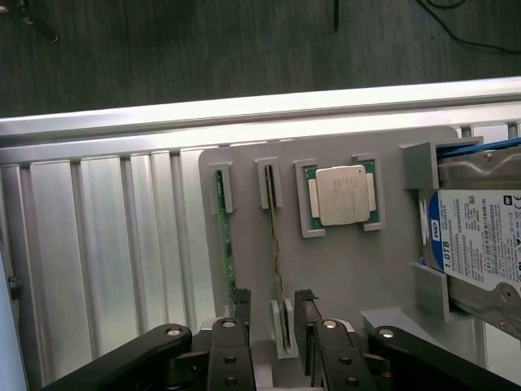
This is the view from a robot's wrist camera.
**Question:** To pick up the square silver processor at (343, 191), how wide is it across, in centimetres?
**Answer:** The square silver processor at (343, 191) is approximately 3.8 centimetres in width.

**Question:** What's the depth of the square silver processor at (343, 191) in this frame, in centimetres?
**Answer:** The camera is separated from the square silver processor at (343, 191) by 23.9 centimetres.

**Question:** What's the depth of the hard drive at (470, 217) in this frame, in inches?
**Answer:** In this image, the depth of the hard drive at (470, 217) is roughly 7.6 inches.

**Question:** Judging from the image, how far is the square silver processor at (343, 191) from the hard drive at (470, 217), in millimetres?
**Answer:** As the crow flies, the square silver processor at (343, 191) to the hard drive at (470, 217) is 83 millimetres.

